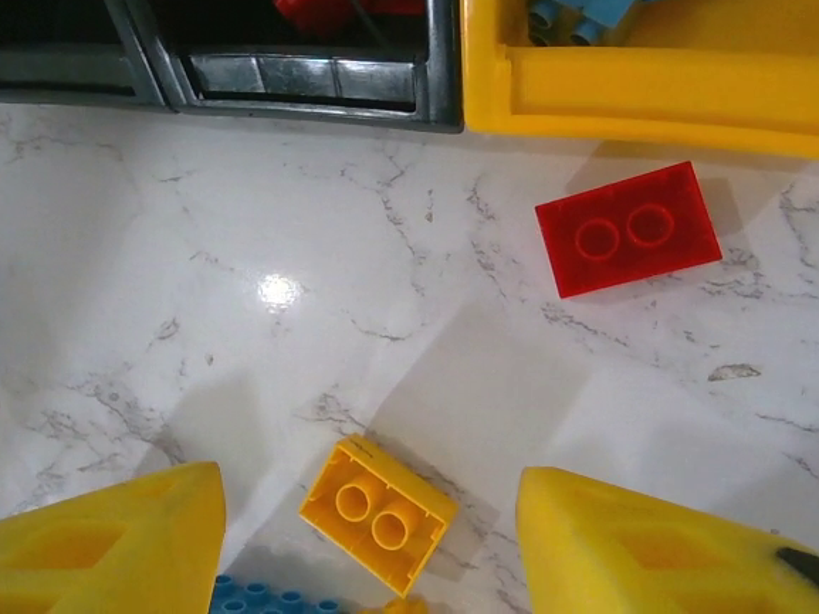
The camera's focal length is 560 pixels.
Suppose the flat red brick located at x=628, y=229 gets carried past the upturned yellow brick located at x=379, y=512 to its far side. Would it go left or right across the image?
Left.

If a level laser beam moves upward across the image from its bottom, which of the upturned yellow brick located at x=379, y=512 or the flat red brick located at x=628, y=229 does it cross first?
The upturned yellow brick.

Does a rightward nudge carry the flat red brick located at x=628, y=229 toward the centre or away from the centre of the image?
Away from the centre.

